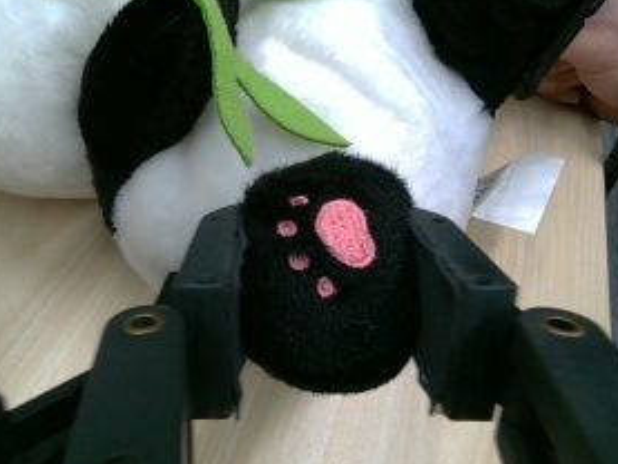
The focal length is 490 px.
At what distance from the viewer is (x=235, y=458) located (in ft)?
0.535

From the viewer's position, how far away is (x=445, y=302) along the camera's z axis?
80mm

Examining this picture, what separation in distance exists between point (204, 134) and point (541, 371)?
0.097 m

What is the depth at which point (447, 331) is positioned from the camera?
8.0 cm

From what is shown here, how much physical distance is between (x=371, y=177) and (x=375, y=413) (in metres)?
0.116

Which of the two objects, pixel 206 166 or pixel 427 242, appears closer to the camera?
pixel 427 242

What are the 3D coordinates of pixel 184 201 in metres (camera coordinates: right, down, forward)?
(-0.035, -0.008, 0.133)

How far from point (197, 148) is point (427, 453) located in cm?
13.6

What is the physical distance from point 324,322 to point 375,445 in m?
0.110

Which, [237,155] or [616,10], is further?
[616,10]

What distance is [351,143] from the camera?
12.7 cm

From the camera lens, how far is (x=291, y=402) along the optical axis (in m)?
0.178

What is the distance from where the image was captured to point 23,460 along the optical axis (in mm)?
60

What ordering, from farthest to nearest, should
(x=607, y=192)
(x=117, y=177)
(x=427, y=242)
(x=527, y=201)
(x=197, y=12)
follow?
(x=607, y=192) → (x=527, y=201) → (x=117, y=177) → (x=197, y=12) → (x=427, y=242)

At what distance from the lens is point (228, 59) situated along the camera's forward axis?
114mm

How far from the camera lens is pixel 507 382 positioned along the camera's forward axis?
0.257 ft

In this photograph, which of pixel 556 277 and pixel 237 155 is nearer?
pixel 237 155

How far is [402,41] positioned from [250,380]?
12.6 cm

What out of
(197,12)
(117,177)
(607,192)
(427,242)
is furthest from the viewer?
(607,192)

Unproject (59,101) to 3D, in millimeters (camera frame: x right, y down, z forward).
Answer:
(-76, -40, 142)

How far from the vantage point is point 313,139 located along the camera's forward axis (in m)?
0.118

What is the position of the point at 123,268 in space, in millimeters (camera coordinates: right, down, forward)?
(-74, 15, 191)

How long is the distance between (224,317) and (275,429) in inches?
4.43
